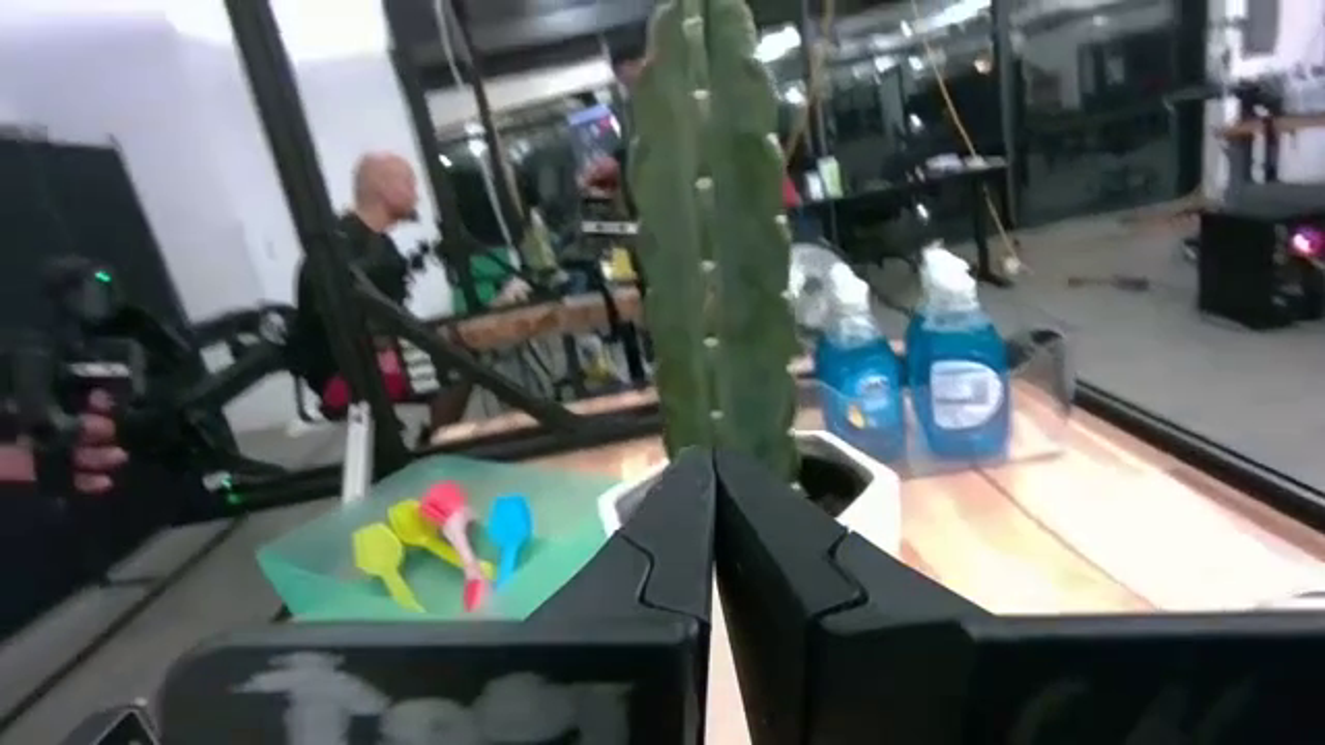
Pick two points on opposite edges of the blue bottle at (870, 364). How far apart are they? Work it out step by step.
Actual size: about 7.6 cm
Edges: (814, 364), (901, 364)
Size in pixels = 901 - 814 = 87 px
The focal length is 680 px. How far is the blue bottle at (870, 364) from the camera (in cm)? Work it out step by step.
Distance from the camera = focal length * actual size / size in pixels = 680 * 7.6 / 87 = 59.4 cm
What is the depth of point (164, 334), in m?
0.757
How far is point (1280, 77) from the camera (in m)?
3.040
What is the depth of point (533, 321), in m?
1.801
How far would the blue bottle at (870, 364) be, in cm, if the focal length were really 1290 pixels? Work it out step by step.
Distance from the camera = focal length * actual size / size in pixels = 1290 * 7.6 / 87 = 112.7 cm
